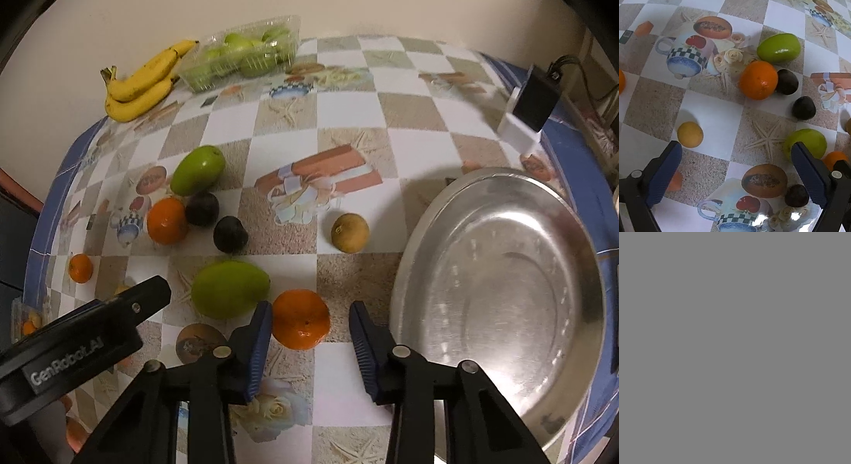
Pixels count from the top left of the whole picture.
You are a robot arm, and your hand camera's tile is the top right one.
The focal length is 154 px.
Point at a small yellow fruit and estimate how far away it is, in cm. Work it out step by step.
Pixel: (689, 134)
Edge pixels: (687, 121), (692, 148)
Size in the image = √((692 − 687)² + (148 − 121)²) = 27 px
Real size ≈ 2.5 cm
Depth = focal length × real size ÷ size in the image = 154 × 2.5 ÷ 27 = 14.3 cm
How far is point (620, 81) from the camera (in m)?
0.14
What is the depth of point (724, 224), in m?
0.13
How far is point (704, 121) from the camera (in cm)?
15.8
